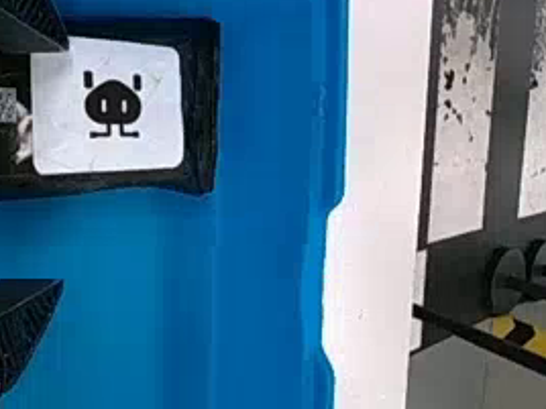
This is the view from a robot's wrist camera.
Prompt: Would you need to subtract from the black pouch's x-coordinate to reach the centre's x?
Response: no

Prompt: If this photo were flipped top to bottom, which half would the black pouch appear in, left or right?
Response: left

